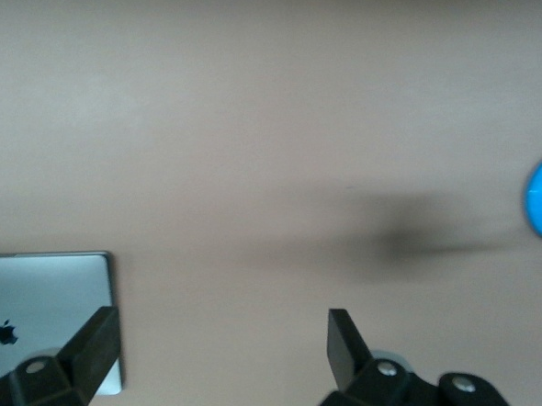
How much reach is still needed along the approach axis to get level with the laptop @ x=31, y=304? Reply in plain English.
Along the tool axis, the laptop @ x=31, y=304 sits beyond the tool tip by 0.310 m.

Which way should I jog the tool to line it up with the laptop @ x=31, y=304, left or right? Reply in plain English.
Relative to the end effector, the laptop @ x=31, y=304 falls on the left.

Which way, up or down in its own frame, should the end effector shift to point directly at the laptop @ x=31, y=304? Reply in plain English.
To aim directly at the laptop @ x=31, y=304, the end effector must shift, in its own frame, down.

